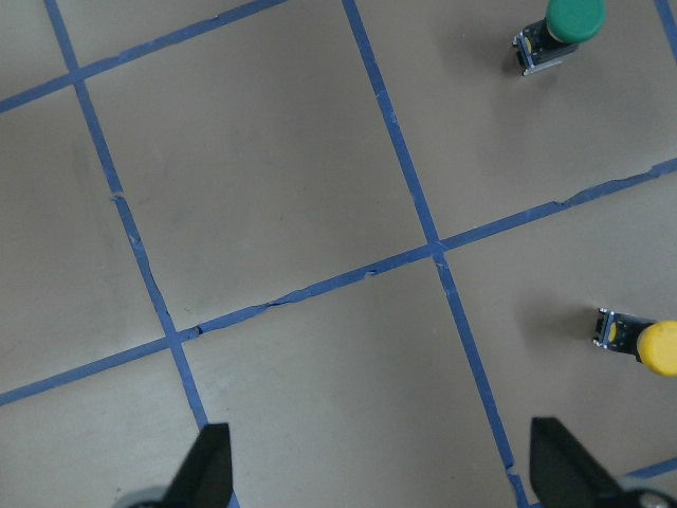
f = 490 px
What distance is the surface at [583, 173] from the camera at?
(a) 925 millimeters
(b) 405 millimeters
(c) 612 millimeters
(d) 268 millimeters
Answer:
(b) 405 millimeters
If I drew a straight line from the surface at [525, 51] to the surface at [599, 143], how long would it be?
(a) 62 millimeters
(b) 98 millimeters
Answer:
(b) 98 millimeters
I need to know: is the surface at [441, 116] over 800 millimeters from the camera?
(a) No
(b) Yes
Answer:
(a) No
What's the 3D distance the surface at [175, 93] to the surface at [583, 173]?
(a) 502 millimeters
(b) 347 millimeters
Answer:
(b) 347 millimeters
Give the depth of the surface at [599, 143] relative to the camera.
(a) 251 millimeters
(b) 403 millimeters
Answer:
(b) 403 millimeters
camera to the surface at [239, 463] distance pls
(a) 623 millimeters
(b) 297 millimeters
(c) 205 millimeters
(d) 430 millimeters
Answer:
(d) 430 millimeters
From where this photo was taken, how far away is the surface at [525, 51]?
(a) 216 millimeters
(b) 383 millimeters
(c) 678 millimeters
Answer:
(b) 383 millimeters
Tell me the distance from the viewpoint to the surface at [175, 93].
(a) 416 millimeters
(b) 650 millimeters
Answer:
(a) 416 millimeters
